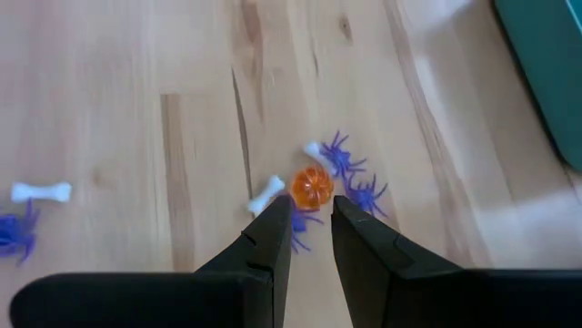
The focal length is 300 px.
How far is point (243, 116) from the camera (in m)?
0.178
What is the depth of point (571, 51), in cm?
18.3
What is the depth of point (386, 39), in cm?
21.4
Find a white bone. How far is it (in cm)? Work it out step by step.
Position in the image: (275, 186)
Opposite edges: (250, 210), (280, 179)
Size in the image = sqrt((280 - 250)^2 + (210 - 179)^2) = 43 px
Actual size: about 2.4 cm
Distance from the camera = focal length * actual size / size in the image = 300 * 2.4 / 43 = 16.7 cm
